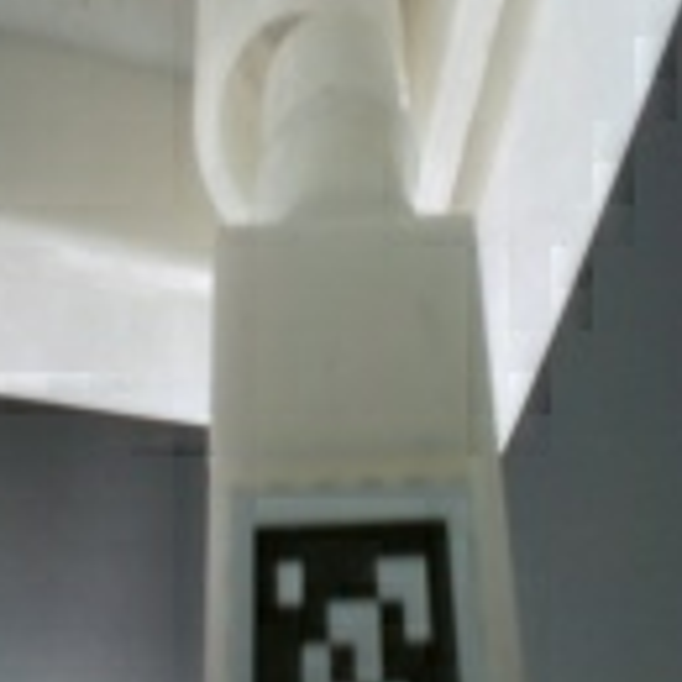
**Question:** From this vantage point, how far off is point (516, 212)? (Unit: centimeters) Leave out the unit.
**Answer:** 13.9

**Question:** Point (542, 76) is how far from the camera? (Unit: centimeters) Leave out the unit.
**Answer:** 12.6

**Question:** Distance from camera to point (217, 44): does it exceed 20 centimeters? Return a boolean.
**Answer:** false

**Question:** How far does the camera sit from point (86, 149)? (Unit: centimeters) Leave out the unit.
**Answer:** 14.3

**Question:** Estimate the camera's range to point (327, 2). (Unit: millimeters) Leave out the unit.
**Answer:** 120

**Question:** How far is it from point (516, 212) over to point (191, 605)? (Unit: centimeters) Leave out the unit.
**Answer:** 14.3

